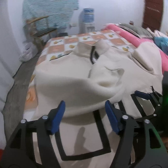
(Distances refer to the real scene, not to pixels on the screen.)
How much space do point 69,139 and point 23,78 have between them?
1223 mm

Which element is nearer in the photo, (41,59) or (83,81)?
(83,81)

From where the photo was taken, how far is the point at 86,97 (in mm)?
159

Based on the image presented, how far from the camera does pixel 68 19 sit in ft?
4.625

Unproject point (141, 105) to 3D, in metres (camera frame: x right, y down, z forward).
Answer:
(0.177, 0.067, 0.194)

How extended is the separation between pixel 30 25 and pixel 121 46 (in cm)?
179.8

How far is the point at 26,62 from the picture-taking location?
119.5cm

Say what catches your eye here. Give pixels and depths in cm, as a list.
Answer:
- checkered bed sheet [71, 41]: 47.6 cm

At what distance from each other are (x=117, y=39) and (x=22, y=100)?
116.6 centimetres

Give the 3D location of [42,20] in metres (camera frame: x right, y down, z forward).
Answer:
(-0.952, -1.435, 1.201)

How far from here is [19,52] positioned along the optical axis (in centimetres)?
111.0

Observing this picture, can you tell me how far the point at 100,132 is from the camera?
163 millimetres

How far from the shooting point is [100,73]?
0.254 meters

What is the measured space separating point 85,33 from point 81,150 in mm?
714

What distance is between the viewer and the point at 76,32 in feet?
5.697

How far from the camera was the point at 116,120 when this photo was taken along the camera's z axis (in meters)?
0.070

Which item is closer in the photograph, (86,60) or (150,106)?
(150,106)

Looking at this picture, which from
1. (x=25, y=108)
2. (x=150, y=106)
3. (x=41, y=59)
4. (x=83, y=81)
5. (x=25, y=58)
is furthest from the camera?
(x=25, y=58)
